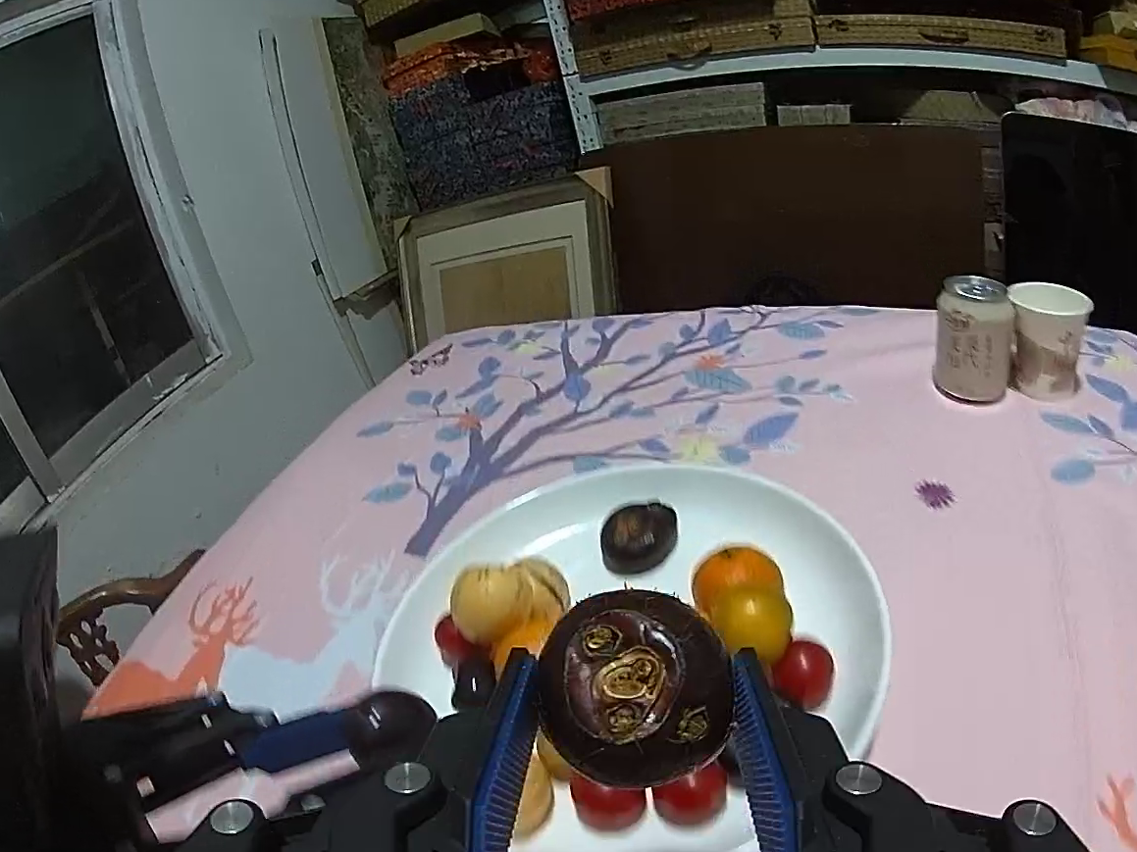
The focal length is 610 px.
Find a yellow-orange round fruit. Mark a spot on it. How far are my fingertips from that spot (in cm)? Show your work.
Where the fingertips would meet: pixel (640, 679), depth: about 12.9 cm
Yellow-orange round fruit: pixel (732, 568), depth: about 28.6 cm
Forward = object depth - fingertip depth = 28.6 - 12.9 = 15.7 cm
Right of the fingertips: about 4.5 cm
Down from the fingertips: about -1.0 cm
Distance = sqrt(forward^2 + right^2 + down^2) = sqrt(15.7^2 + 4.5^2 + (-1.0)^2) = 16.4 cm
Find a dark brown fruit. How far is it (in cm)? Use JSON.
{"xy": [634, 674], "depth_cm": 10.9}
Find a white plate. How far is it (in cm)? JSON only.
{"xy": [830, 580], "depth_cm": 29.8}
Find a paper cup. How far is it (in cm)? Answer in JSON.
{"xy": [1049, 311], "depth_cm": 36.2}
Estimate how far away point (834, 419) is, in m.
0.448
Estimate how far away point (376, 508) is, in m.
0.465
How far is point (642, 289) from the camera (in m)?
1.369
